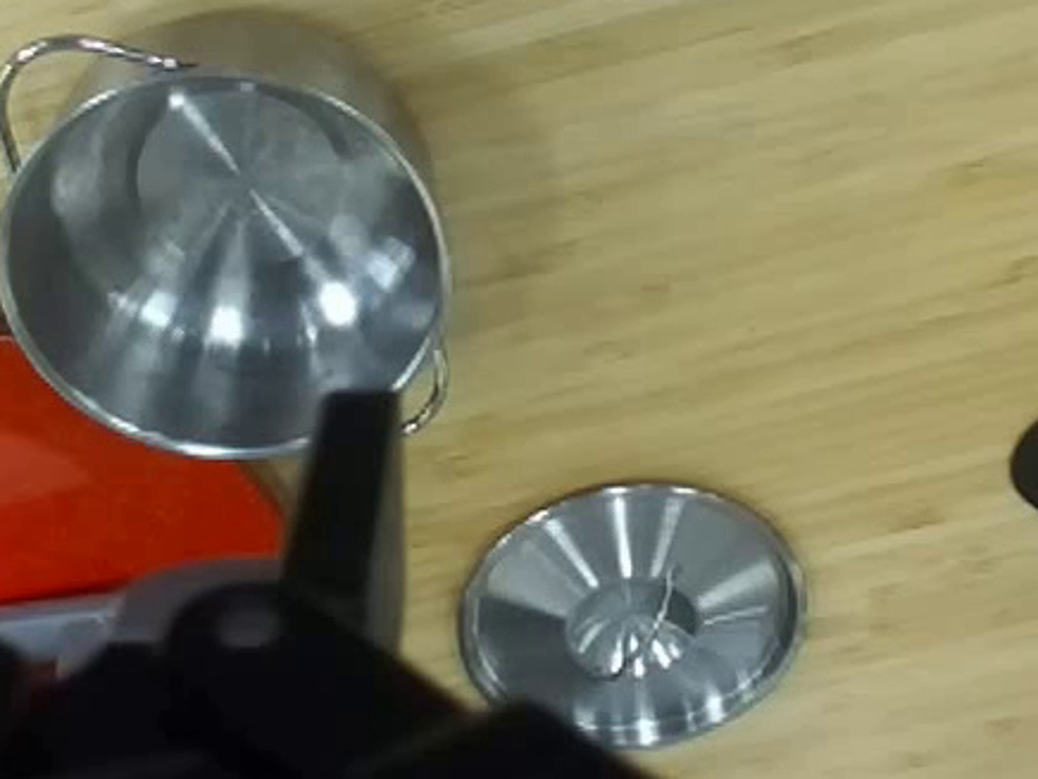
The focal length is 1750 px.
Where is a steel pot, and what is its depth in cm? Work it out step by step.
Position in the image: (220, 251)
Edges: (184, 19), (249, 455)
Size in the image = √((249 - 184)² + (455 - 19)²) = 441 px
Real size ≈ 12.6 cm
Depth = focal length · real size / size in the image = 1750 · 12.6 / 441 = 50.0 cm
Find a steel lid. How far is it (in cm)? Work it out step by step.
Position in the image: (632, 608)
Edges: (460, 615), (803, 615)
Size in the image = 803 - 460 = 343 px
Real size ≈ 12.2 cm
Depth = focal length · real size / size in the image = 1750 · 12.2 / 343 = 62.2 cm
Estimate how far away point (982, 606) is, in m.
0.635
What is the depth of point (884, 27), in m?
0.514
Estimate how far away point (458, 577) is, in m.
0.613
